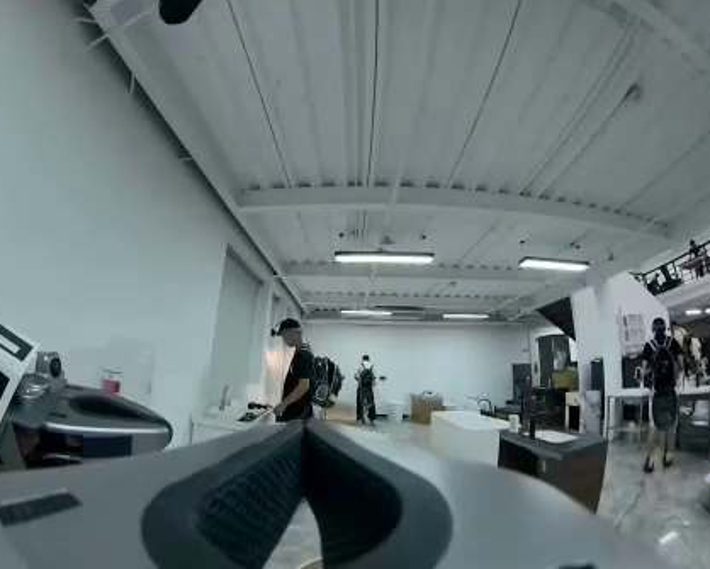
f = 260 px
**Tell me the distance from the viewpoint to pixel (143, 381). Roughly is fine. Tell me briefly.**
Estimated at 3 ft.

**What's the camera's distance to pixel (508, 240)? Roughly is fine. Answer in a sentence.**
The camera is 11 ft from pixel (508, 240).

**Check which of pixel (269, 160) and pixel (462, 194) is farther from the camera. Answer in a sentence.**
I think pixel (462, 194).

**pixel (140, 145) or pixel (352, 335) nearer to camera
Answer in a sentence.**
That's pixel (140, 145).

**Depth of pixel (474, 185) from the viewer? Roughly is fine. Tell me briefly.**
Close to 8 ft.

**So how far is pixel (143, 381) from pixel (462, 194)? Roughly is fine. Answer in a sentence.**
They're about 9 ft apart.

